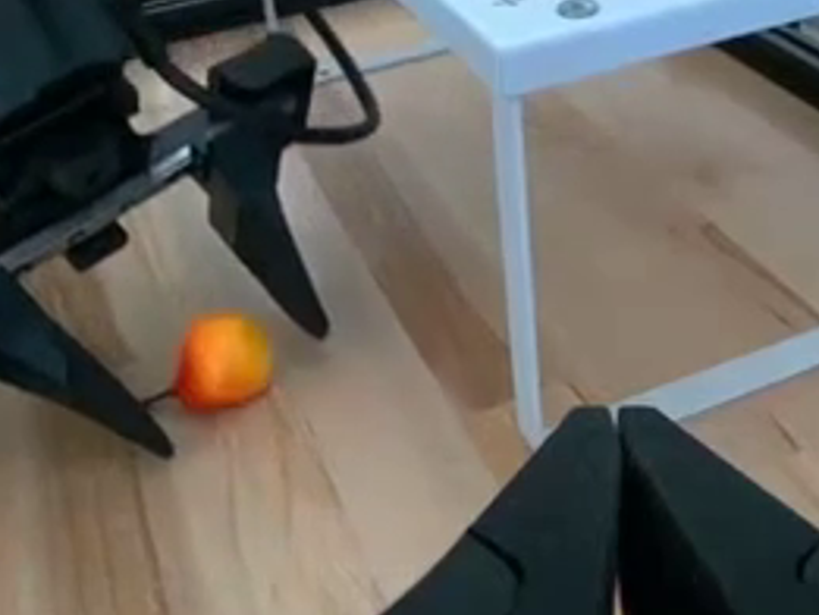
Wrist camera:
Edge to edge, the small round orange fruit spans 2.9 centimetres.
